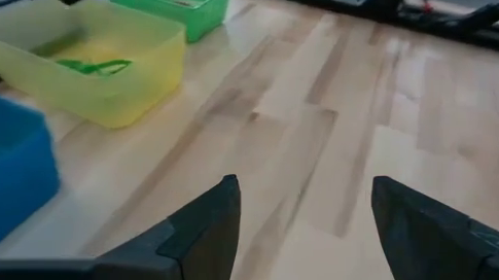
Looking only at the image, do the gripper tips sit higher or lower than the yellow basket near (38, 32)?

Lower.

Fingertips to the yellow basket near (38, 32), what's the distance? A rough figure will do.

17 in.

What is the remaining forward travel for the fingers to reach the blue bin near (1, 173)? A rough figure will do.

4 in.

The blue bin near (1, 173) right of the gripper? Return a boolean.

False

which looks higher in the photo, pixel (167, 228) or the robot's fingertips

The robot's fingertips.

